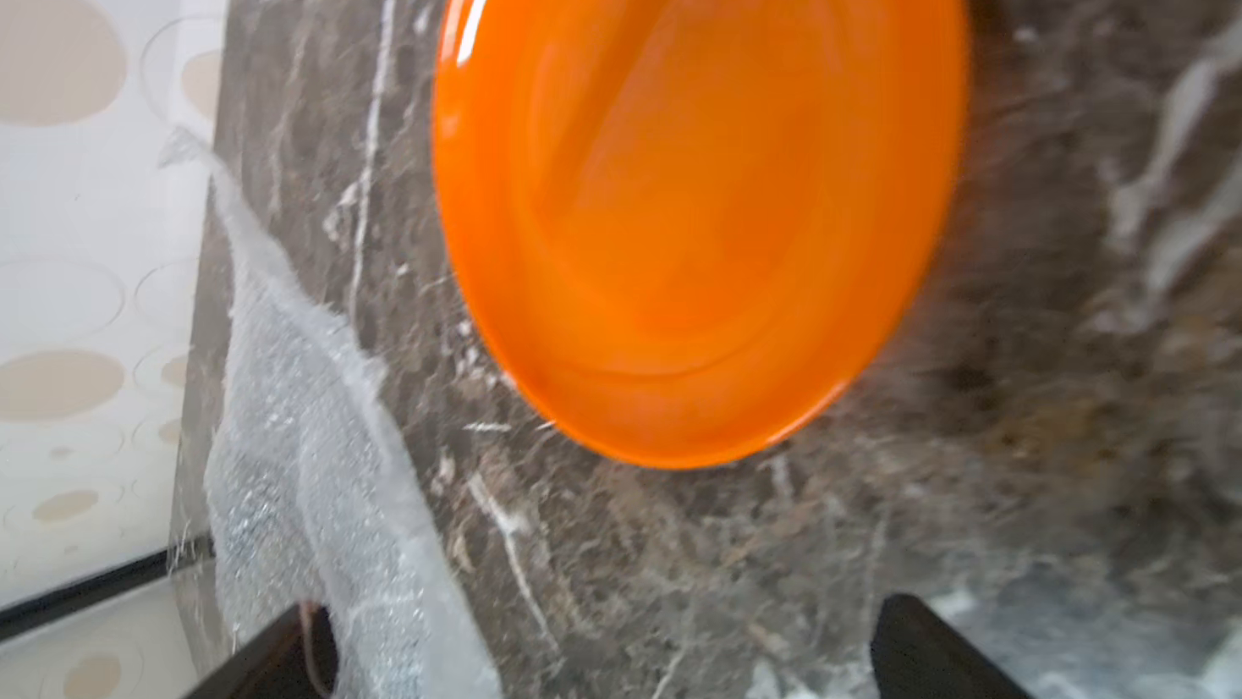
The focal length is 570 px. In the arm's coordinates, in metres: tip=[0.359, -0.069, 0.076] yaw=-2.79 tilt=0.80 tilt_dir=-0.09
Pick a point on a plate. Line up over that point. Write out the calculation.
Plate: at (698, 154)
Spot straight below the gripper: (780, 496)
Gap right in the image: about -0.020 m
Gap up in the image: about 0.078 m
Image right, in the arm's axes = (cos(yaw), sin(yaw)) = (cos(-2.79), sin(-2.79)) = (-0.939, -0.344)
Image up, in the arm's axes = (-sin(yaw), cos(yaw)) = (0.344, -0.939)
Move = gap right * image right + gap up * image up = -0.020 * (-0.939, -0.344) + 0.078 * (0.344, -0.939) = (0.046, -0.066) m
Target = tip + move = (0.359, -0.069) + (0.046, -0.066) = (0.405, -0.135) m
Distance to move = sqrt(0.046^2 + (-0.066)^2) = 0.080 m
Already lined up (within 0.02 m)? 0.080 >= 0.02, so no
